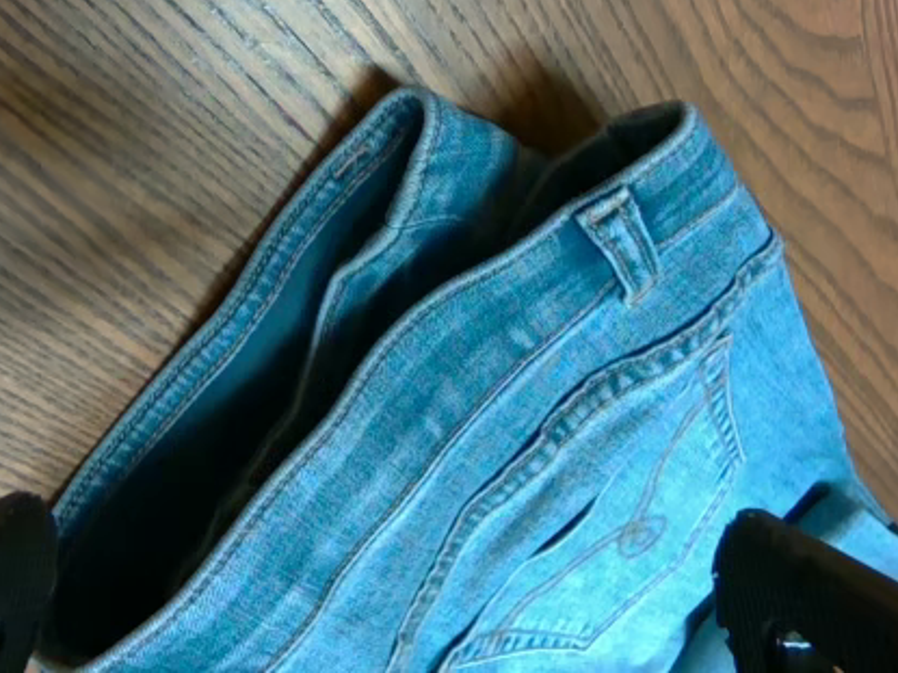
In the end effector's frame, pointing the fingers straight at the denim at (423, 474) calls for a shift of 0.9 cm right and 4.9 cm down.
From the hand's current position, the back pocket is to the right.
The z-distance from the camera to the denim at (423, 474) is 17.8 cm.
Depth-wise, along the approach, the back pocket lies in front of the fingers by 11.2 cm.
